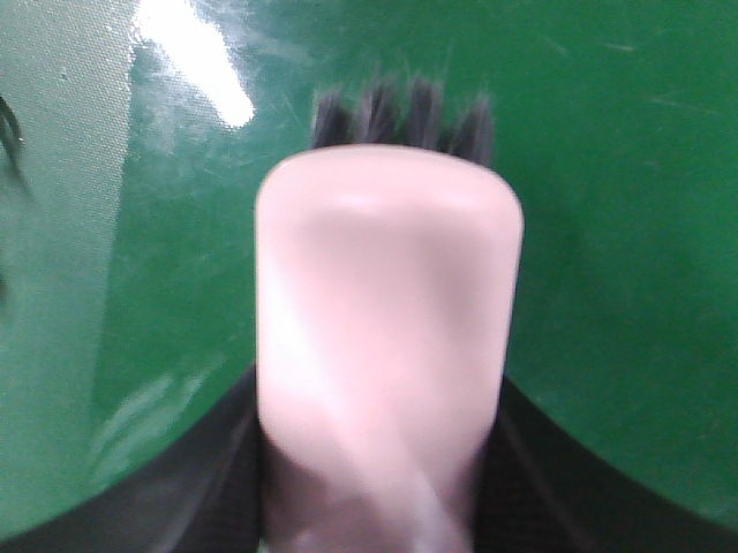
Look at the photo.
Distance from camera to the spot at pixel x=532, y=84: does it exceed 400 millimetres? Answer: no
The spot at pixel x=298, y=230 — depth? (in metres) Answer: 0.080 metres, roughly.
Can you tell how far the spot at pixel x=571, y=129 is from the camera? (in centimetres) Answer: Depth: 21.1 centimetres.
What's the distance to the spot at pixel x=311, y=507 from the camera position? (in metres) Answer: I'd say 0.092 metres.
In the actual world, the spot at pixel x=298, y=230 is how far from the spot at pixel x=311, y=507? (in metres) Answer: Somewhere around 0.046 metres.
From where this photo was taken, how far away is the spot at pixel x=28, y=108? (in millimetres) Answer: Around 215 millimetres.
